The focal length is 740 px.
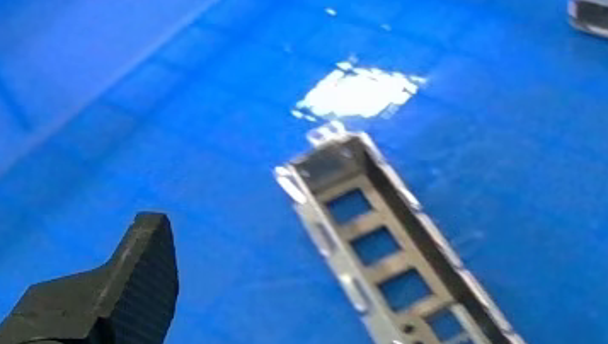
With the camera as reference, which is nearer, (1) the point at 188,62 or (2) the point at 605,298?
(2) the point at 605,298

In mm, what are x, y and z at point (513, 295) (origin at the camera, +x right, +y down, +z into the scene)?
(67, 39, 230)

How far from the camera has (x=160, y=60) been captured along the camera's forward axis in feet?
1.16

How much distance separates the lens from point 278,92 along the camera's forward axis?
0.32 meters

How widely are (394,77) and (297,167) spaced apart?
0.08m

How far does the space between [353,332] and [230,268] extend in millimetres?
52

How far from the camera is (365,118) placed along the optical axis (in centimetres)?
29.9

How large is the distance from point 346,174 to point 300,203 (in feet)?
0.08

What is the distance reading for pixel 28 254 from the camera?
28.4 cm

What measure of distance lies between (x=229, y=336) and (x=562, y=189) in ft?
0.41

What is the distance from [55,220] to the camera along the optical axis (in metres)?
0.29

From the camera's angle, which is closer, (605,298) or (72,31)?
(605,298)

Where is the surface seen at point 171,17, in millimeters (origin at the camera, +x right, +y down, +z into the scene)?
(-62, -73, 363)

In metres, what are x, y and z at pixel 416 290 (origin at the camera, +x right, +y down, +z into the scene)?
(0.036, 0.038, 0.234)

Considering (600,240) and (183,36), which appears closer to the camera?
(600,240)

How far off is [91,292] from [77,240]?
6.37 inches

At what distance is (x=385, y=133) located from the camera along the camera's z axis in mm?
290

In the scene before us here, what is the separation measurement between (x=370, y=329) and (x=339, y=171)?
0.201 feet

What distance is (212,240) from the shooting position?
0.27 metres

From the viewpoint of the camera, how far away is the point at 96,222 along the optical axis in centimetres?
28.8

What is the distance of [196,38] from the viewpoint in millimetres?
359
